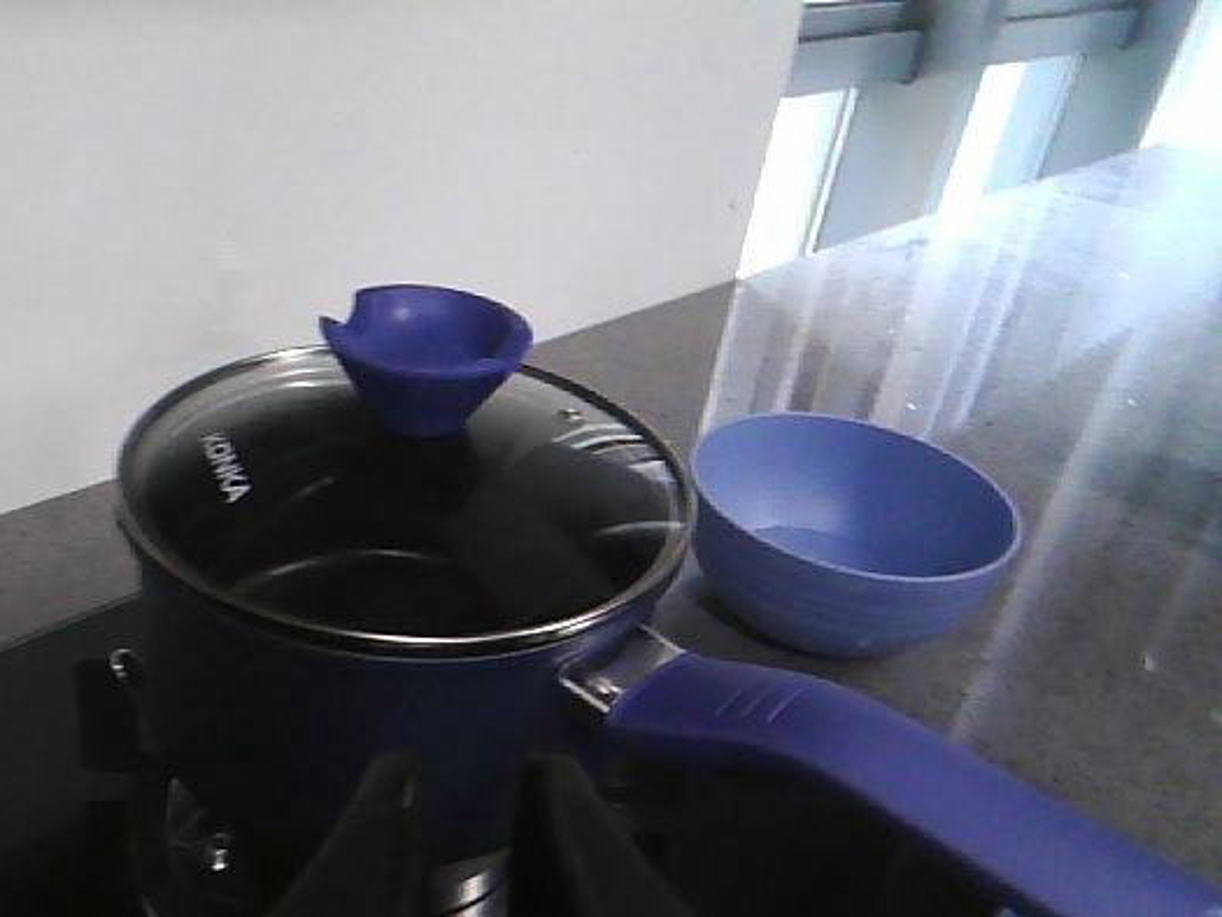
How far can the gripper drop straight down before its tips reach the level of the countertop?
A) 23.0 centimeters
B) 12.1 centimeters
A
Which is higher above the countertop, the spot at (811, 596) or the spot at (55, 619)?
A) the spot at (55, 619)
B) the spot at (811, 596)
B
